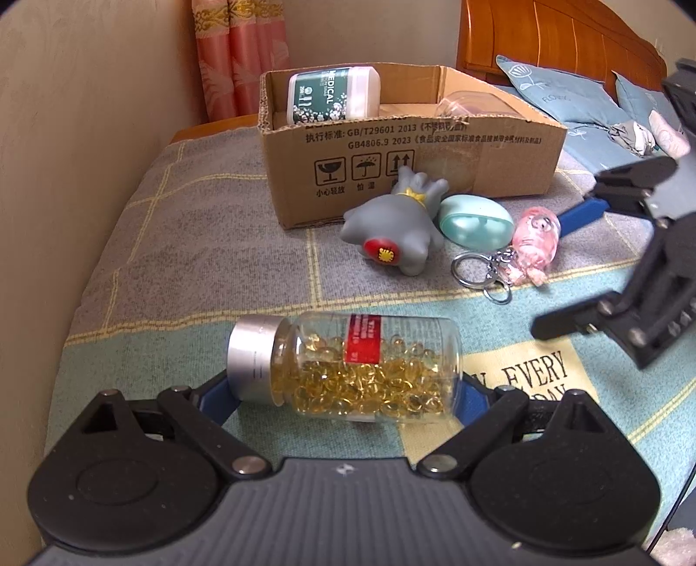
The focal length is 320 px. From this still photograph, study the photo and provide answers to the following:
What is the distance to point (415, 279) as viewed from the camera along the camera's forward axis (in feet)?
0.639

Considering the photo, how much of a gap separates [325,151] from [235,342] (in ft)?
0.424

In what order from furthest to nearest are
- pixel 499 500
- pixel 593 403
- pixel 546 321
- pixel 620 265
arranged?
pixel 620 265, pixel 546 321, pixel 593 403, pixel 499 500

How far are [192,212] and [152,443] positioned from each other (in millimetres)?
224

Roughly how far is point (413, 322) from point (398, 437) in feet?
0.180

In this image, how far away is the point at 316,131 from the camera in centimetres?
17.5

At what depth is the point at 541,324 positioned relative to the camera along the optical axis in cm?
15.0

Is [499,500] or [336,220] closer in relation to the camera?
[499,500]

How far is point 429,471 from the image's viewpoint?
0.057 m

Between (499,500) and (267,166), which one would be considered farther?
(267,166)

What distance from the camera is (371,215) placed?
0.582 ft

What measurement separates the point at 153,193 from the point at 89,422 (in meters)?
0.273

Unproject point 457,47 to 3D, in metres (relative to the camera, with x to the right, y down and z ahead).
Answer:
(0.486, -1.064, 1.048)

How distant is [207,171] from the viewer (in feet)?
0.933

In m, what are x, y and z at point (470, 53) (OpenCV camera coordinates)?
(0.485, -0.928, 0.936)

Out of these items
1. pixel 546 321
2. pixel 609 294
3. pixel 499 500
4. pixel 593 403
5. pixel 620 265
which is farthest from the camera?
pixel 620 265

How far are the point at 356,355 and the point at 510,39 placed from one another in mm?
1460

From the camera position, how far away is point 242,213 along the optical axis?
0.782ft

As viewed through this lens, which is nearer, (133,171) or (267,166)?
(267,166)

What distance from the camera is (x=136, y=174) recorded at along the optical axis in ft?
1.018

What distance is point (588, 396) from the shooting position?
0.078 metres

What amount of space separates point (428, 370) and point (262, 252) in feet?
0.450

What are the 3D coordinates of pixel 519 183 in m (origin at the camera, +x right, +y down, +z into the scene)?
(0.151, -0.095, 0.242)
